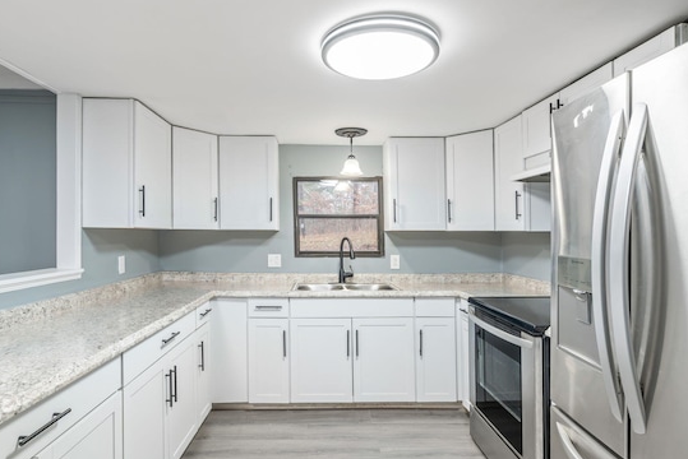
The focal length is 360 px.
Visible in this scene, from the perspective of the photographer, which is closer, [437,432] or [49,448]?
[49,448]

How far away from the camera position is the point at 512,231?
9.54 ft

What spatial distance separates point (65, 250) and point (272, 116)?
1552 mm

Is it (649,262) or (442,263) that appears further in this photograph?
(442,263)

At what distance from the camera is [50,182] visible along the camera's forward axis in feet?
7.59

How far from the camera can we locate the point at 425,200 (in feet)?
10.2

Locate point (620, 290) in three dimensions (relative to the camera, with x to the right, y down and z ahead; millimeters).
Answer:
(684, 151, 901)

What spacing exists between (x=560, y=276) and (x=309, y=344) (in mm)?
1924

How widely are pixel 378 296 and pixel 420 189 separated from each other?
39.7 inches

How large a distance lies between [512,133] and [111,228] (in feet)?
9.47

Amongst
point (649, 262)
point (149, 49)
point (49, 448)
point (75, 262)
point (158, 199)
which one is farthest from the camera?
point (158, 199)

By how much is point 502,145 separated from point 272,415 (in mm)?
2678

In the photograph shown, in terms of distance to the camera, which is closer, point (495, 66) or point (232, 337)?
point (495, 66)

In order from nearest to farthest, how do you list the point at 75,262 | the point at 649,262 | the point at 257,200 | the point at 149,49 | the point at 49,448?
the point at 649,262
the point at 49,448
the point at 149,49
the point at 75,262
the point at 257,200

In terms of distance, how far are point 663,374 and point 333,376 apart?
2.18 metres

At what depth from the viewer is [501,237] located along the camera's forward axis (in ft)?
11.0

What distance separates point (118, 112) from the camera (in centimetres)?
224

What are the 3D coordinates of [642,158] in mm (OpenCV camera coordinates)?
(740, -175, 911)

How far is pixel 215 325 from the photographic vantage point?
2.71 m

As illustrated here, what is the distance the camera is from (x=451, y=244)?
11.1 feet

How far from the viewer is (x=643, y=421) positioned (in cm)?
90

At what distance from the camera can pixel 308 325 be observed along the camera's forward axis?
2730 millimetres

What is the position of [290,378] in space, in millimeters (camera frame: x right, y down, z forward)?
(-410, 1134, 2719)
